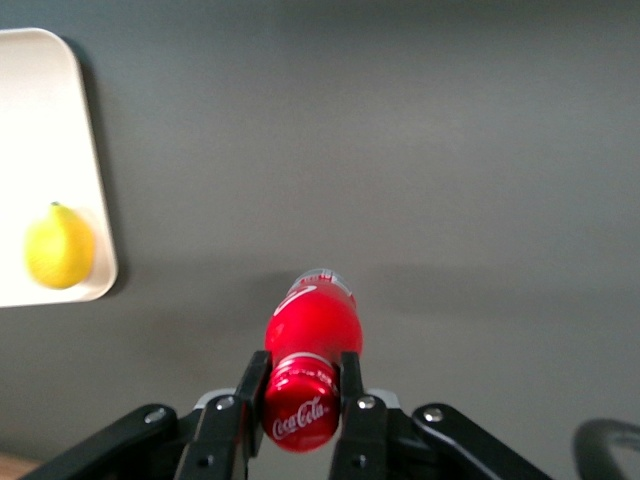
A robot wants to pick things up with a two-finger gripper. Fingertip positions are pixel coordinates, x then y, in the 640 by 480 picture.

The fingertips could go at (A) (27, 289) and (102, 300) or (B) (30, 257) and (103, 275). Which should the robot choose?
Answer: B

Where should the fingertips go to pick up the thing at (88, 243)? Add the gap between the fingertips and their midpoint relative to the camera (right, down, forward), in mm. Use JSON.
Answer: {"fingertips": [[23, 229], [111, 251]], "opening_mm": 90, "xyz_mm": [-256, 0, 381]}

